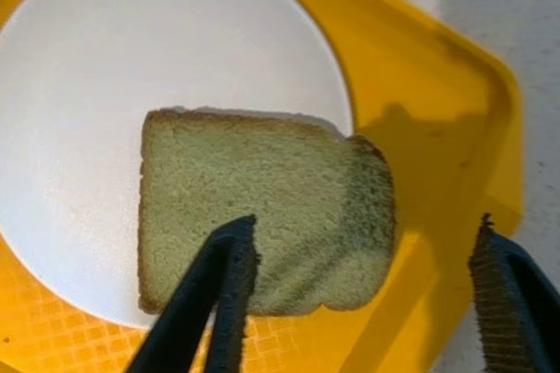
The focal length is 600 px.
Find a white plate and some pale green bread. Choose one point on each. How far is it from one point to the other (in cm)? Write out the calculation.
White plate: pixel (157, 27), depth: about 31.3 cm
Pale green bread: pixel (235, 165), depth: about 30.4 cm
Offset across the image: about 8.5 cm
Depth offset = 31.3 - 30.4 = 0.9 cm
Total distance = sqrt(offset across the image^2 + depth offset^2) = sqrt(8.5^2 + 0.9^2) = 8.5 cm
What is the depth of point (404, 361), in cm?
32.3
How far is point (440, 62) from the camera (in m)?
0.324
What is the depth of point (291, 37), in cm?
30.9
